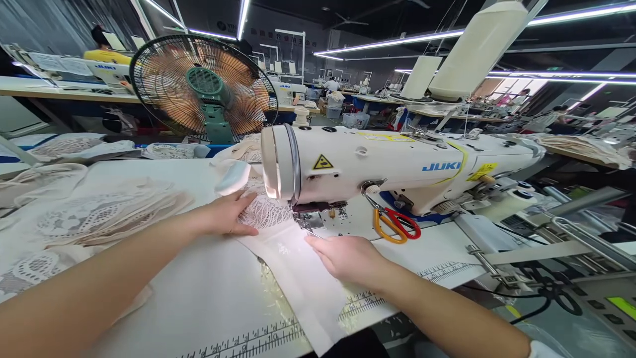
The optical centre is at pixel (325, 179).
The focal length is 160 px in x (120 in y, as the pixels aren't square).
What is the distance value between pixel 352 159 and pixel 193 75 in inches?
25.69

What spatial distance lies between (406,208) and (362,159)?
0.872 ft

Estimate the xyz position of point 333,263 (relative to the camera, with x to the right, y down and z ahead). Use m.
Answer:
(0.010, 0.149, 0.210)

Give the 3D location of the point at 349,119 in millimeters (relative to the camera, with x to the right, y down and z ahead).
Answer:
(497, -1668, 3298)

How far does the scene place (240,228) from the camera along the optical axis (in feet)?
0.866

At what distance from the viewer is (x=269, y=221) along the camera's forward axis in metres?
0.306

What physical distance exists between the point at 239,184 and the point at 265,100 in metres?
0.755

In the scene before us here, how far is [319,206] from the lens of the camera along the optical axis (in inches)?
8.46

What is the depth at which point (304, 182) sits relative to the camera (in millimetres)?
155

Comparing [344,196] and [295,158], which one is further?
[344,196]

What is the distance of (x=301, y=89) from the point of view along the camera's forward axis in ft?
4.544

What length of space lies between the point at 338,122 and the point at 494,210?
388.1cm

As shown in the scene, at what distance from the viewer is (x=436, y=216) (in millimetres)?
378

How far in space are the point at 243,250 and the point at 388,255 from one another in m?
0.255

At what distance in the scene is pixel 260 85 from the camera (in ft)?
2.290

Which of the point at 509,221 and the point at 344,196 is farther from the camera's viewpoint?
the point at 509,221

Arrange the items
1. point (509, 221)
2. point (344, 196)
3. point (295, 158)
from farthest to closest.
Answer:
point (509, 221) → point (344, 196) → point (295, 158)

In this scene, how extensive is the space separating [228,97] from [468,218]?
3.054ft

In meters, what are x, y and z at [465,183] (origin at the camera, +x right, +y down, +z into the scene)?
(0.243, 0.009, 0.274)

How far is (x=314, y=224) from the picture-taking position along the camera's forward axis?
0.327m

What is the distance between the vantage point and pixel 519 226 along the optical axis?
1.389ft

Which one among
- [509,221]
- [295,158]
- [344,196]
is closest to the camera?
[295,158]
